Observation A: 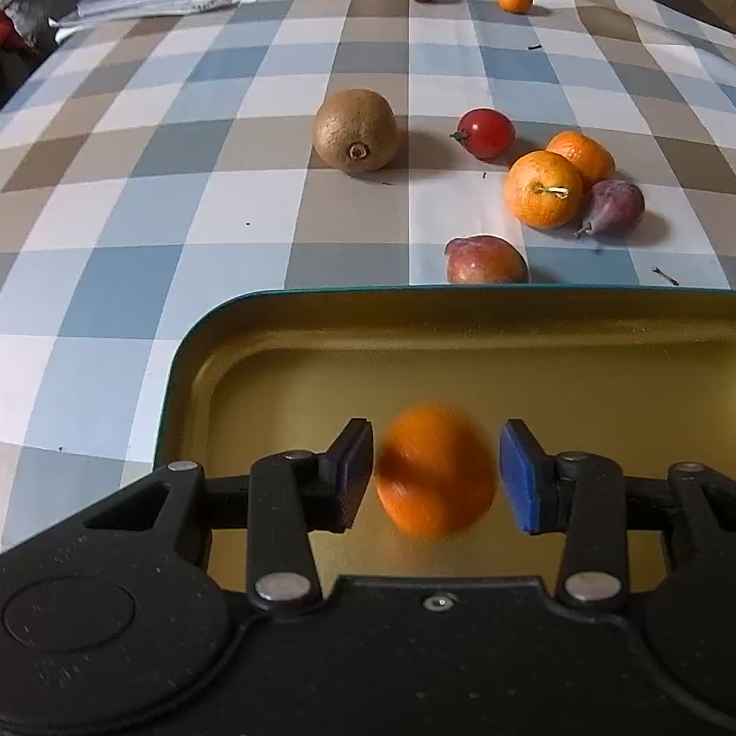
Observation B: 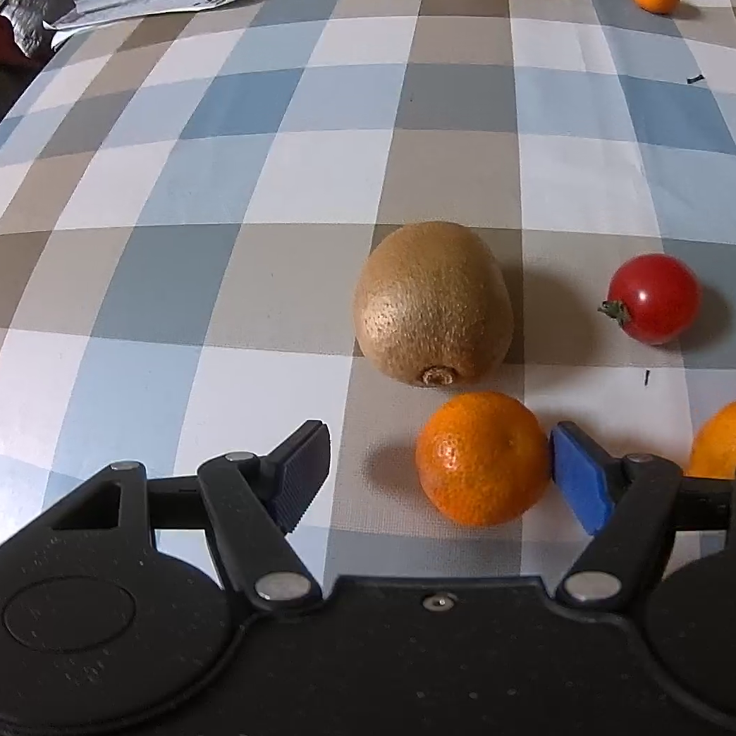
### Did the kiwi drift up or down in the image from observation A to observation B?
down

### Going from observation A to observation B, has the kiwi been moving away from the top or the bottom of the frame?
the top

